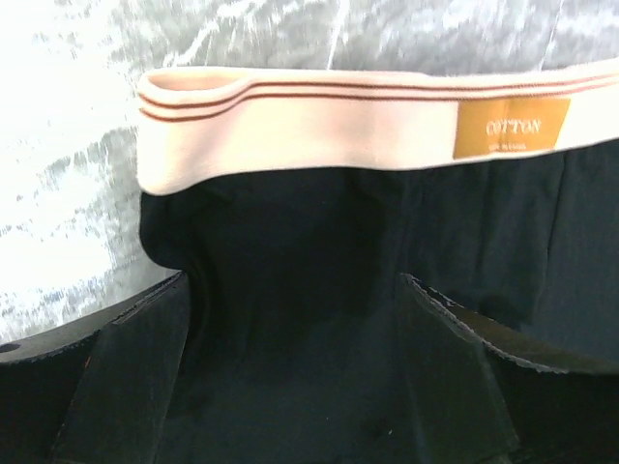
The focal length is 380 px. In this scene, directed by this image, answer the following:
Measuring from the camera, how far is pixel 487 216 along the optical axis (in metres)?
0.184

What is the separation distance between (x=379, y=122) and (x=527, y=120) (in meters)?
0.070

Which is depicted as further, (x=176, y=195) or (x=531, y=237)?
(x=531, y=237)

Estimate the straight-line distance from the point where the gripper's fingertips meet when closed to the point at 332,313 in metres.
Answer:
0.034

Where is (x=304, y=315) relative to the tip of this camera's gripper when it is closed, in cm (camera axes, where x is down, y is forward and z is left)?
(1.9, 2.0, -0.4)

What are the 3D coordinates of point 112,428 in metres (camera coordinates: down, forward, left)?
(0.046, 0.088, 0.046)

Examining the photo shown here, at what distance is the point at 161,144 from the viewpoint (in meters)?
0.125

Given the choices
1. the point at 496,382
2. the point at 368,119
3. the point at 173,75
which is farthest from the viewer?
the point at 368,119

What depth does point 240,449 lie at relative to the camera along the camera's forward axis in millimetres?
179

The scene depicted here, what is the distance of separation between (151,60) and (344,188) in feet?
0.278

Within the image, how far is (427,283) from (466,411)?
11.0 cm

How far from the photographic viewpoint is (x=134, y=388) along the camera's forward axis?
0.325 feet

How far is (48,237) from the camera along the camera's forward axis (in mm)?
134

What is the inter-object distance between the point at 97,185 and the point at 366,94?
0.103 meters

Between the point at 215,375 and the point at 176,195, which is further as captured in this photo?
the point at 215,375

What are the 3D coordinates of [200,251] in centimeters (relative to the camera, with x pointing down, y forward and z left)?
(0.7, 14.9, 4.2)

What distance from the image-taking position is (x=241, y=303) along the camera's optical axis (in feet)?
0.523

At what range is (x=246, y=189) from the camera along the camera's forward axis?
14.9 cm

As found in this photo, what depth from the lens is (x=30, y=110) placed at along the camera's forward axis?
0.121 metres

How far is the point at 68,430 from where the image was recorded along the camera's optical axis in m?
0.072

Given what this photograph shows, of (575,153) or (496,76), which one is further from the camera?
(575,153)

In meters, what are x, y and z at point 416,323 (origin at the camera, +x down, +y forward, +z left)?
(0.027, 0.116, -0.033)

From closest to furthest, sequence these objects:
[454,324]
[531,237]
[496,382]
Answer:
[496,382] → [454,324] → [531,237]

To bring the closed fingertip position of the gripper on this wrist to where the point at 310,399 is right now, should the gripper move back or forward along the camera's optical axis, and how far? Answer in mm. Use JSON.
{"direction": "forward", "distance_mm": 33}

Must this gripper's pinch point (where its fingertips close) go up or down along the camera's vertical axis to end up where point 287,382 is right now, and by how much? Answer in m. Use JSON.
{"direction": "down", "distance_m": 0.051}

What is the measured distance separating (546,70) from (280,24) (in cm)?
12.5

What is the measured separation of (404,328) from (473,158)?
0.083 meters
